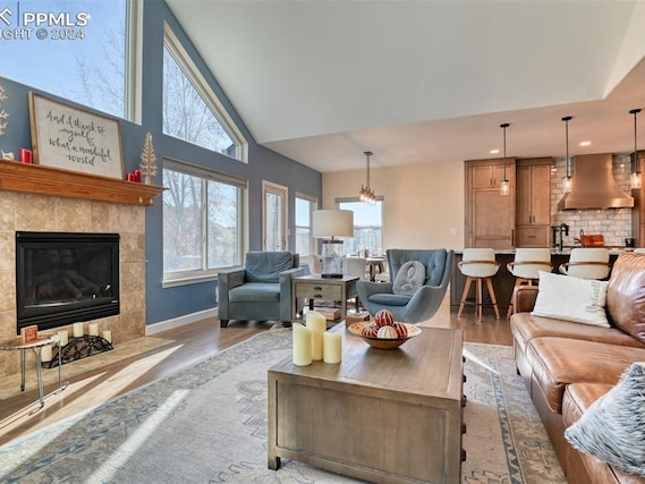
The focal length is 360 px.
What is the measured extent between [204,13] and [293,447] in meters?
4.56

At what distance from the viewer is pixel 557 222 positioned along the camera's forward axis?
685cm

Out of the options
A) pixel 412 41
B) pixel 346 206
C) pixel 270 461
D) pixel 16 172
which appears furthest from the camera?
pixel 346 206

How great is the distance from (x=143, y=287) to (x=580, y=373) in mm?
3758

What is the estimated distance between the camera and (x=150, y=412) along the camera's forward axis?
2031 mm

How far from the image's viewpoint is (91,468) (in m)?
1.52

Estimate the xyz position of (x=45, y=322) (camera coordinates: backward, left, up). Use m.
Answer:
(-2.88, 2.31, -0.67)

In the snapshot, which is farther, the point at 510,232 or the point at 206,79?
the point at 510,232

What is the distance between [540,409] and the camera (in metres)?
1.96

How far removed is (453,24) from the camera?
3669mm

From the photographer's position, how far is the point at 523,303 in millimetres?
2916

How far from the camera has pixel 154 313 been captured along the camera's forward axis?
3937 mm

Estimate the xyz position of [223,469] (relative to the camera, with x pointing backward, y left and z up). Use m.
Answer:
(-1.54, 0.43, -1.00)

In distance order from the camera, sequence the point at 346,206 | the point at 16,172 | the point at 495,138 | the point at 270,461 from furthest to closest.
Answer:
1. the point at 346,206
2. the point at 495,138
3. the point at 16,172
4. the point at 270,461

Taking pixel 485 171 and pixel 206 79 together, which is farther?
pixel 485 171

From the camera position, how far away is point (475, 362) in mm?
2987

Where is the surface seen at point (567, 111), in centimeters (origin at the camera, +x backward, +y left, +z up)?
(-437, -291, 155)

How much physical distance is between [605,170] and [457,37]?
450 cm

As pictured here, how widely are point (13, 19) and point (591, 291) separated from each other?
194 inches

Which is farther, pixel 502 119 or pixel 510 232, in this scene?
pixel 510 232

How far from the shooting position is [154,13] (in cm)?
394

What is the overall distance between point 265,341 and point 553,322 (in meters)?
2.40

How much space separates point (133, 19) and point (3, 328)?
3.31 m
